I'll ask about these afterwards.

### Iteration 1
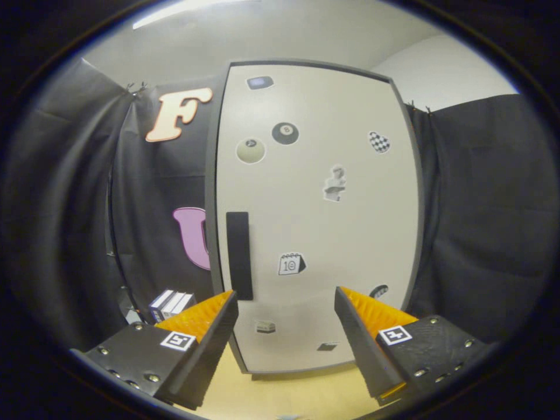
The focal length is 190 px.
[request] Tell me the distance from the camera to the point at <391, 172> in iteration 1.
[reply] Roughly 280 millimeters

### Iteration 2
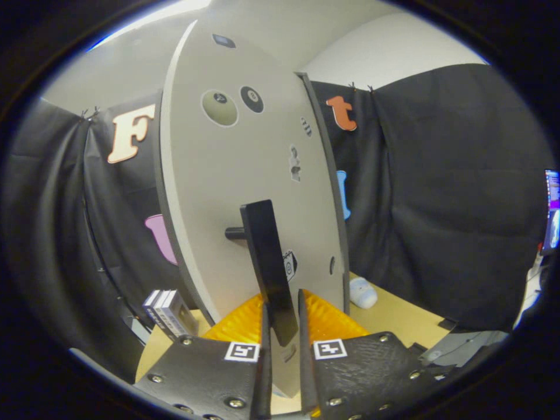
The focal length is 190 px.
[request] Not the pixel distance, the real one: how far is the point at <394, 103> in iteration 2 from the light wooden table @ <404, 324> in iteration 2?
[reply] Roughly 1301 millimeters
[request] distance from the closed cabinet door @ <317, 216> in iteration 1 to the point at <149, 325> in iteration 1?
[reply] Roughly 254 millimeters

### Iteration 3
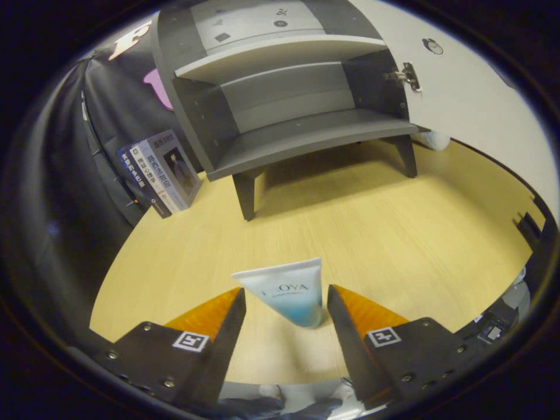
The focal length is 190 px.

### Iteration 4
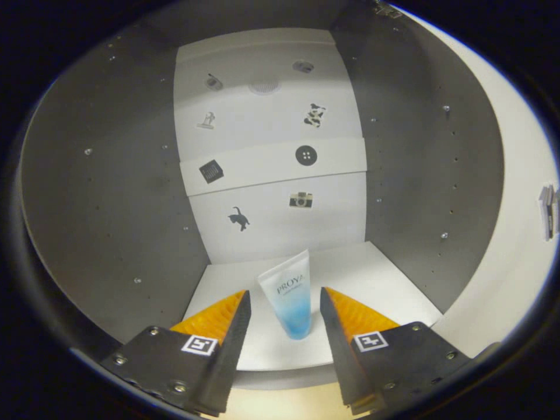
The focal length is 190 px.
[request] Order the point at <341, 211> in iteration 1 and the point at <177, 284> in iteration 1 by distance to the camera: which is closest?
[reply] The point at <341, 211> in iteration 1
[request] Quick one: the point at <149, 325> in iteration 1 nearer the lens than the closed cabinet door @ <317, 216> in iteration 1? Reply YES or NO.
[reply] YES
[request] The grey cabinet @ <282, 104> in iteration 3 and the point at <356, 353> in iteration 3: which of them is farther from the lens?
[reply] The grey cabinet @ <282, 104> in iteration 3
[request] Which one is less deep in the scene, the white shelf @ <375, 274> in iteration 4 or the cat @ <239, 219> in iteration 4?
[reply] The white shelf
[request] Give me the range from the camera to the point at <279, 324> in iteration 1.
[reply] Roughly 285 millimeters
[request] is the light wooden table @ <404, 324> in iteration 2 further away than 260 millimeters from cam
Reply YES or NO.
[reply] YES
